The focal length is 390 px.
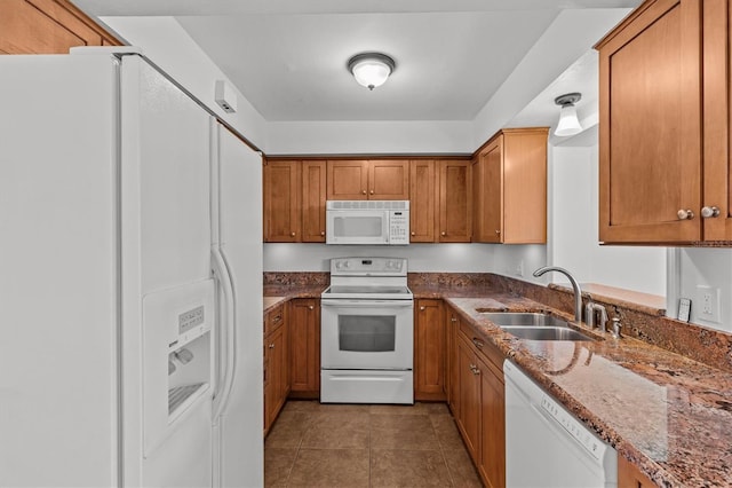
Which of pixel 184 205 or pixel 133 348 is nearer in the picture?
pixel 133 348

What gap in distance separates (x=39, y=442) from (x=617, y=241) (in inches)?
72.0

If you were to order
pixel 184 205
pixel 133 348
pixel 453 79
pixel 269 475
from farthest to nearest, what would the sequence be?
pixel 453 79, pixel 269 475, pixel 184 205, pixel 133 348

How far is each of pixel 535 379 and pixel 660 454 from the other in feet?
1.85

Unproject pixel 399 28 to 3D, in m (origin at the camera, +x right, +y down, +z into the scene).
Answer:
(0.18, -1.18, 2.12)

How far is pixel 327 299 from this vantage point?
3.38 meters

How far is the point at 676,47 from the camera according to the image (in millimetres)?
1150

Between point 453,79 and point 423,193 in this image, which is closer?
point 453,79

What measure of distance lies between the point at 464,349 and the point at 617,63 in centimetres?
189

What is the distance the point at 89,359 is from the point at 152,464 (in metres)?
0.29

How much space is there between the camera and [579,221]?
270cm

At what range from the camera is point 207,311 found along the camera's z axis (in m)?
1.19

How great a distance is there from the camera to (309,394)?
136 inches

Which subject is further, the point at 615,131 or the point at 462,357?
the point at 462,357

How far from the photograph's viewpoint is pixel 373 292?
12.3 feet

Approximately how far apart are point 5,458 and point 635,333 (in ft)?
7.32

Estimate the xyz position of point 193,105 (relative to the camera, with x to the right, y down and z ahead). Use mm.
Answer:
(-508, -407, 1141)

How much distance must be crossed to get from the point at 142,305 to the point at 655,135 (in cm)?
155

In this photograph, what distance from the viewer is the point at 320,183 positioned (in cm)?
381

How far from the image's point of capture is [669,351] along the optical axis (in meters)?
1.57

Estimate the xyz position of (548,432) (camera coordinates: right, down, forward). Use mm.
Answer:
(609, 628, 1289)

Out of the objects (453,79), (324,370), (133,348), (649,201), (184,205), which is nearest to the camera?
(133,348)

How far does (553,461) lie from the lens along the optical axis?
1.25 m
